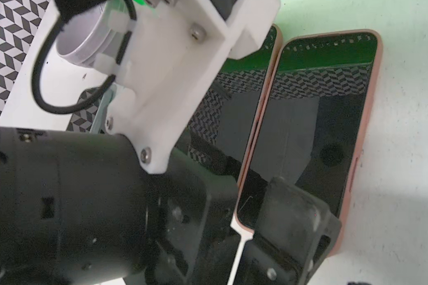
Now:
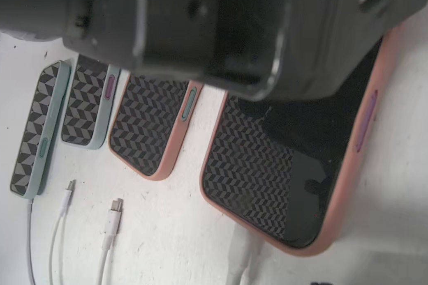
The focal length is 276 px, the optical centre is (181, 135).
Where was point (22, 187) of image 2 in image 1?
hidden
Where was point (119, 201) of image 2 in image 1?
hidden
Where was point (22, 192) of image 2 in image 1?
hidden
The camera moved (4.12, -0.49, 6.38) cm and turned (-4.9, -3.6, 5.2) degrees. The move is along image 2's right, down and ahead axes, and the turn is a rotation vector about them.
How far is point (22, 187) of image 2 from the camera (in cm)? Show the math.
Match in image 1: hidden, so can't triangulate
Depth ≈ 28.8 cm
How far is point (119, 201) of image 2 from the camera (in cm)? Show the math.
Match in image 1: hidden, so can't triangulate
Depth ≈ 20.0 cm
